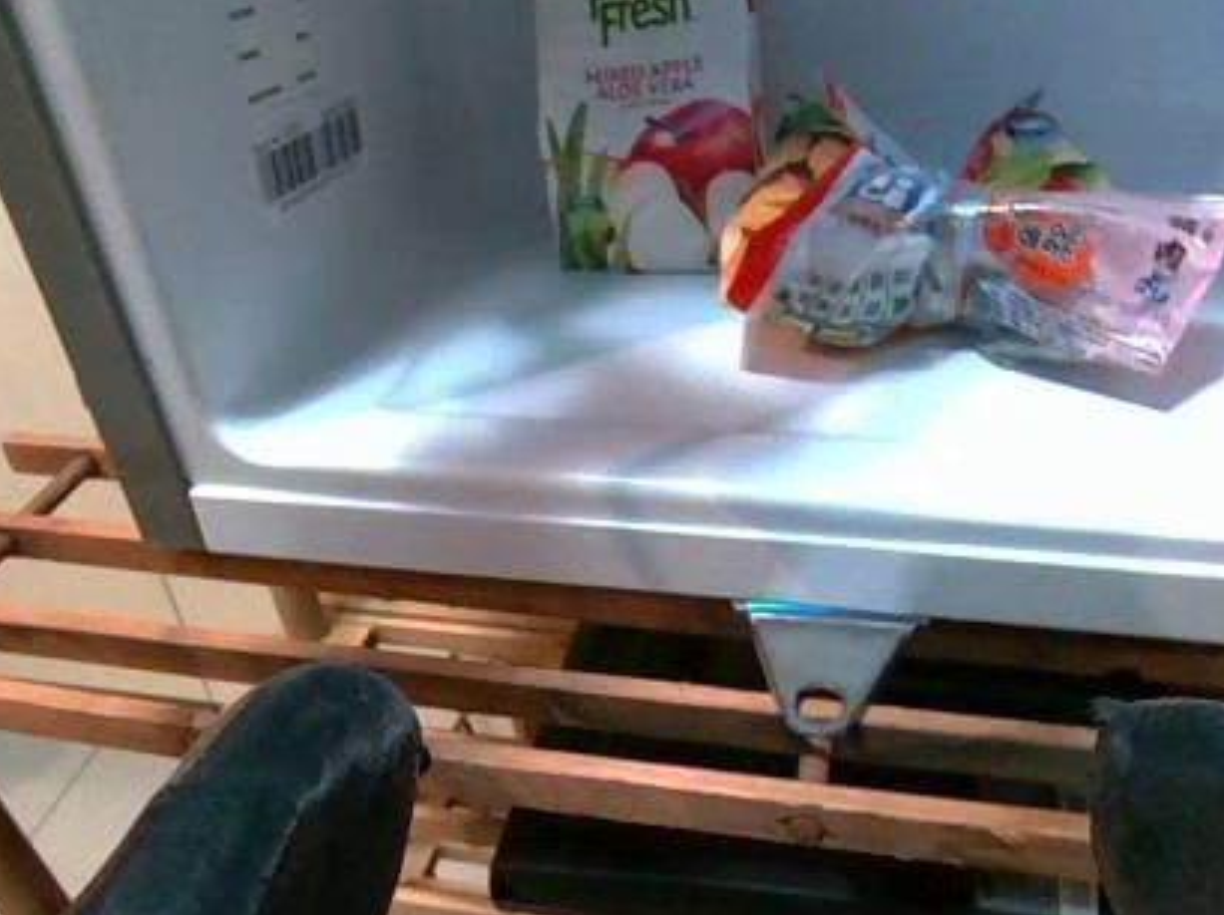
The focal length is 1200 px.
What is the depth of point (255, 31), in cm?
35.1
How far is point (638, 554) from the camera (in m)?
0.33
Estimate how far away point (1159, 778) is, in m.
0.09
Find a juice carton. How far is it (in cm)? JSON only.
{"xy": [641, 82], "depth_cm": 38.9}
